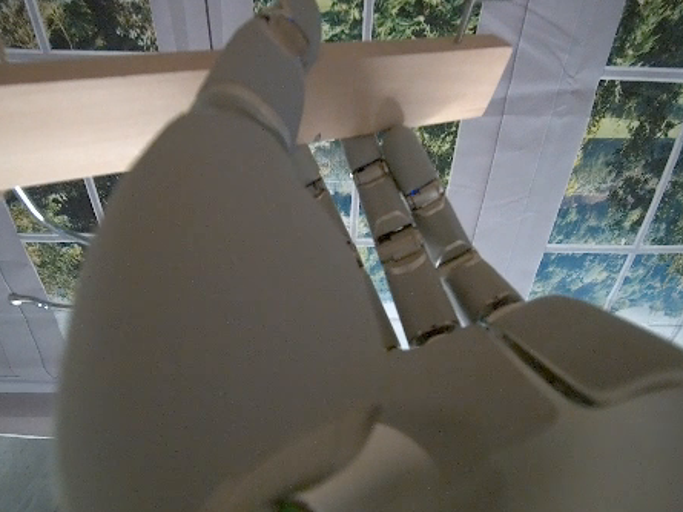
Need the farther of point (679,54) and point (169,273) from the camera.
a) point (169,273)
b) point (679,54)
b)
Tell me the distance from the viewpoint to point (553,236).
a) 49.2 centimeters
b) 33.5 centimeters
a)
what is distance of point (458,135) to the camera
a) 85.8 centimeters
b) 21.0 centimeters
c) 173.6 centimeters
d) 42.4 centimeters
d)
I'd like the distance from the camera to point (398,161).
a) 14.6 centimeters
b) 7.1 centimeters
a)
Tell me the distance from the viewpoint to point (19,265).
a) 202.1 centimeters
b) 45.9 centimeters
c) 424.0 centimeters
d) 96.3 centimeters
b)
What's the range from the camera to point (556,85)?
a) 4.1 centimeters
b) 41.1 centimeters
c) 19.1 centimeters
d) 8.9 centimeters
b)
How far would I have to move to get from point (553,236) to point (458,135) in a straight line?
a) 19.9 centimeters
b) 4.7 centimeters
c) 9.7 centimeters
a)
